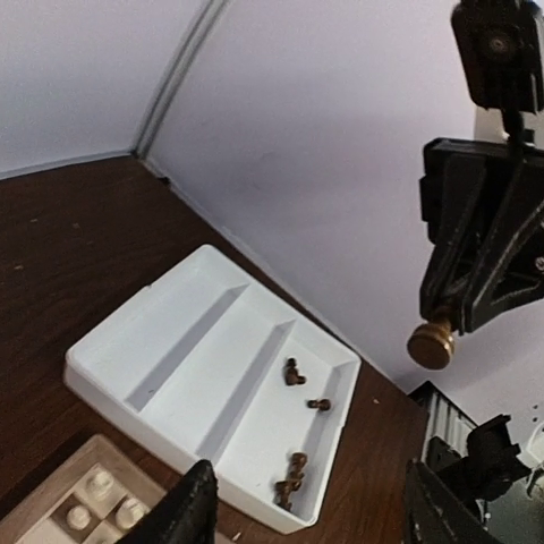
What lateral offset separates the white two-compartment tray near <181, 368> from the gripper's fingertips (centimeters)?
13.8 to the left
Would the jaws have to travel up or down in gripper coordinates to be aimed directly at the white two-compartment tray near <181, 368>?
down
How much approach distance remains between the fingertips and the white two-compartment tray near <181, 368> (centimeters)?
24.9
